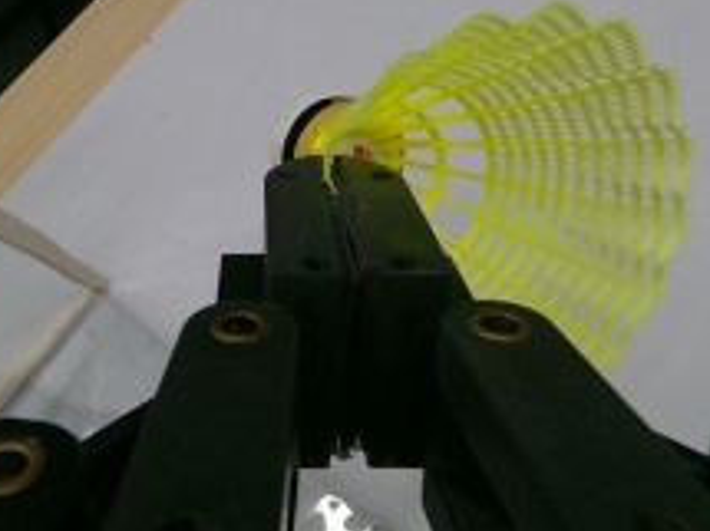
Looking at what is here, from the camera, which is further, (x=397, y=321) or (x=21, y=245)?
(x=21, y=245)

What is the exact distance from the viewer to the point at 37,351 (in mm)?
268

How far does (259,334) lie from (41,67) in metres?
0.395

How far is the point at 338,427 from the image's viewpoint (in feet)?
0.297

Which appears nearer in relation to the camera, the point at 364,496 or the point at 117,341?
the point at 364,496

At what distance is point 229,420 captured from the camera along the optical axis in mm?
63

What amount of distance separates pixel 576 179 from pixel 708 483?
0.101 m

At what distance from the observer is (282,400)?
6.6 cm

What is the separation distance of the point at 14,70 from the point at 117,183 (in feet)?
4.627

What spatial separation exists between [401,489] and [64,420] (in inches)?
4.97

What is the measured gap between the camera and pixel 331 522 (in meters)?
0.215

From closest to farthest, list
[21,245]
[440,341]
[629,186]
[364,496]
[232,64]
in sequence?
[440,341], [629,186], [364,496], [21,245], [232,64]

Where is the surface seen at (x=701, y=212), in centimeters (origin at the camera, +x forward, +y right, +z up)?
(23.1, 10.6, 1.7)

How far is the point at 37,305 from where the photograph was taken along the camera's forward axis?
28.7cm

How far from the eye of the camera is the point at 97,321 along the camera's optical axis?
10.80 inches

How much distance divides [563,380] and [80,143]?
1.002ft

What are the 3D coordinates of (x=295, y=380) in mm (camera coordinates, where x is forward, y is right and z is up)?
(70, -6, -11)

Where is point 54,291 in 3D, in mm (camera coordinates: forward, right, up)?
(286, -124, -11)

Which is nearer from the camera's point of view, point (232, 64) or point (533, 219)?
point (533, 219)

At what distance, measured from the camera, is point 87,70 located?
0.388 m

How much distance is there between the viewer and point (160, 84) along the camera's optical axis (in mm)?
332

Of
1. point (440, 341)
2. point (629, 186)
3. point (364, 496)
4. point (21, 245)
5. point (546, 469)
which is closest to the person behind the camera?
point (546, 469)
